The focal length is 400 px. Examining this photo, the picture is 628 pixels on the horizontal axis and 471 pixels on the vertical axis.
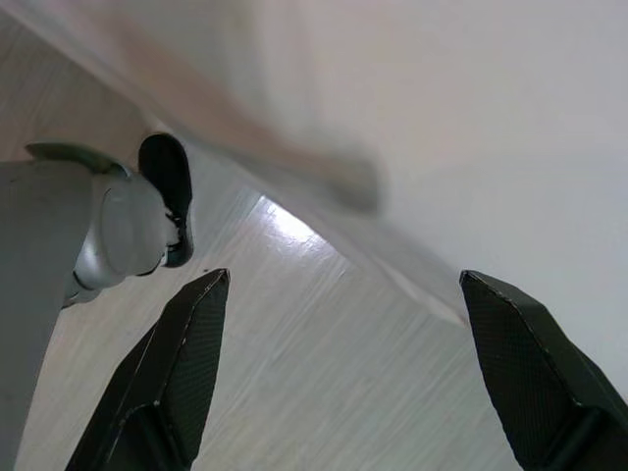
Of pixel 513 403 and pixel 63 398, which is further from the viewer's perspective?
pixel 63 398

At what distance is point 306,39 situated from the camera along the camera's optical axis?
4.75 inches

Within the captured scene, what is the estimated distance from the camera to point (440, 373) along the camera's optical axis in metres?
0.724

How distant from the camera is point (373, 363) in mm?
706

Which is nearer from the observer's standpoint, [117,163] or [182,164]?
[117,163]

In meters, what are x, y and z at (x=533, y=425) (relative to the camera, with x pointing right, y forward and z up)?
(0.043, 0.077, -0.038)

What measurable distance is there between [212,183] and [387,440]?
574mm

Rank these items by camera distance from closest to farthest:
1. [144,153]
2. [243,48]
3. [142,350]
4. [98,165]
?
[142,350], [243,48], [98,165], [144,153]

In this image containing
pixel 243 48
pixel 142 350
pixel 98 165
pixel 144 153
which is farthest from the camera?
pixel 144 153

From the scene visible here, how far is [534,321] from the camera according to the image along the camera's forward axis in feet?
0.266

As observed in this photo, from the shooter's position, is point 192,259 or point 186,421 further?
point 192,259

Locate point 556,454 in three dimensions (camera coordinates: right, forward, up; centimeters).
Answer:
(4.4, 7.2, -4.1)

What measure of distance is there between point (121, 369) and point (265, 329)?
0.619 metres

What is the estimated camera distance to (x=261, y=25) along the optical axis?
4.72 inches

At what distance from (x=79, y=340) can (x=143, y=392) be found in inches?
26.74

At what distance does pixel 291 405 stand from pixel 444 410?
0.287m

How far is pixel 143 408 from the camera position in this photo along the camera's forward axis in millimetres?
65

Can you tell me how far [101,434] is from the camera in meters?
0.061

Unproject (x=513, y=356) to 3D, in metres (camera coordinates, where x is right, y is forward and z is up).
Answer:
(0.043, 0.084, -0.027)

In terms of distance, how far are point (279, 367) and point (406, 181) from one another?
0.625m

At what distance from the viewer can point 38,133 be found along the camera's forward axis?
1.770 ft

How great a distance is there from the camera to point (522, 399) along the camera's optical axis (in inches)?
3.16
